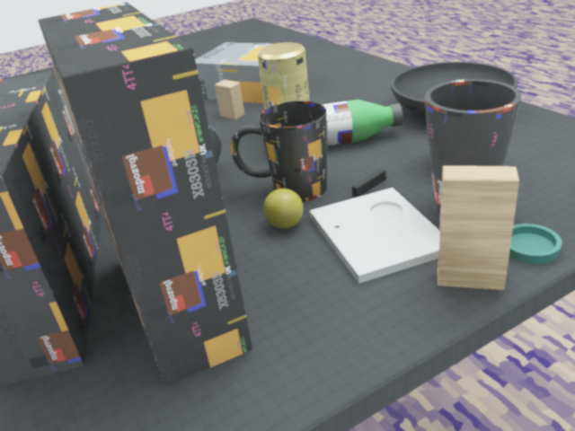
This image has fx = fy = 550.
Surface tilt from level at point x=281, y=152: 86°
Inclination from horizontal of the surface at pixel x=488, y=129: 85°
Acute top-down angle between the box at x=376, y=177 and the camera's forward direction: 51°
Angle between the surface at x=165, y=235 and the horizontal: 90°
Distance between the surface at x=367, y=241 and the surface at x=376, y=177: 127 millimetres
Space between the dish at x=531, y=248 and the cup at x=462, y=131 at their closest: 34 millimetres
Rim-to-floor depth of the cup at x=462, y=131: 127 millimetres
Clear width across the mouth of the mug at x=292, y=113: 75 millimetres
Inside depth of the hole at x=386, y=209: 5 millimetres
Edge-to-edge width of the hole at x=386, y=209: 35 millimetres
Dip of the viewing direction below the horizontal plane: 32°
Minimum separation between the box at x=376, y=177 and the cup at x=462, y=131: 74 millimetres
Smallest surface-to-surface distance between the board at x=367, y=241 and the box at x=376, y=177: 13 millimetres
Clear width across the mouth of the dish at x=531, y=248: 44 millimetres
